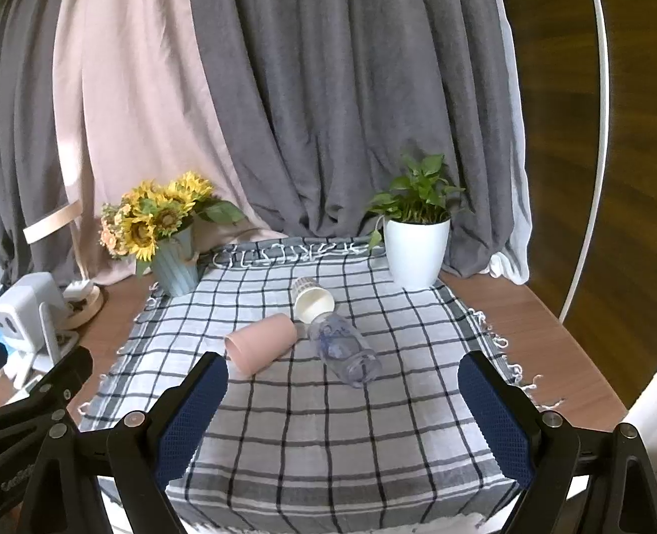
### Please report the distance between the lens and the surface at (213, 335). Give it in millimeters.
Approximately 542 millimeters.

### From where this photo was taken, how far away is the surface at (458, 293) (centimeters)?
Approximately 60.7 centimeters.

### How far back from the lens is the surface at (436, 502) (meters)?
Approximately 0.260 meters.

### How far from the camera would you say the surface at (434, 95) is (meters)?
Approximately 0.531 meters.

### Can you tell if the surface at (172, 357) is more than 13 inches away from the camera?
Yes.

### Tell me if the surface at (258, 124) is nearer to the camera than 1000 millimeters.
Yes.

